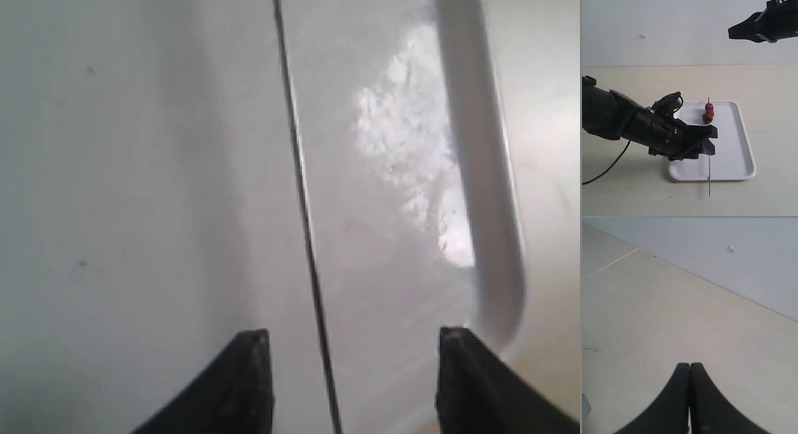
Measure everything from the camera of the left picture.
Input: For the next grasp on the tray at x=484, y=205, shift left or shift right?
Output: right
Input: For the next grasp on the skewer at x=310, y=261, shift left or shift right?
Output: left
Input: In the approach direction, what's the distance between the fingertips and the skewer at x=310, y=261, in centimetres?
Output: 4.9 centimetres
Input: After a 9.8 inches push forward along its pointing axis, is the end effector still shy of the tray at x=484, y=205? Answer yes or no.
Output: no
